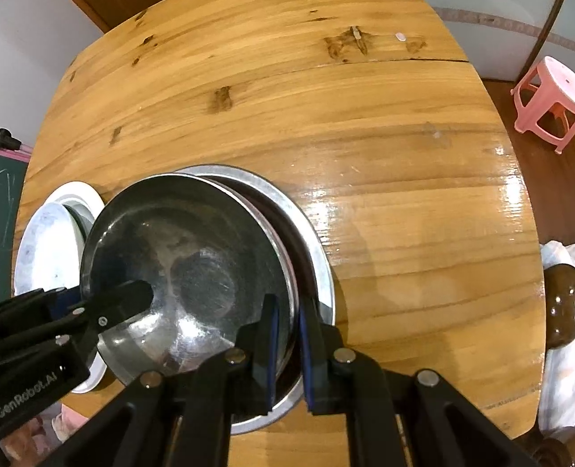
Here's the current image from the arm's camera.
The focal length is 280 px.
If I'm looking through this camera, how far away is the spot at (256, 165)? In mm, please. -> Looks like 197 mm.
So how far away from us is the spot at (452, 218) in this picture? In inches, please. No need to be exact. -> The spot at (452, 218) sits about 6 in away.
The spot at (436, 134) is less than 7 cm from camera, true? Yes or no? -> No.
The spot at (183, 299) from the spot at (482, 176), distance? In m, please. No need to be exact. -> Just about 0.22 m.
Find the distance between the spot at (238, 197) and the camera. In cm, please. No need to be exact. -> Maybe 12 cm.
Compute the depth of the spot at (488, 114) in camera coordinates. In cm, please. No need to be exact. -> Roughly 16 cm.
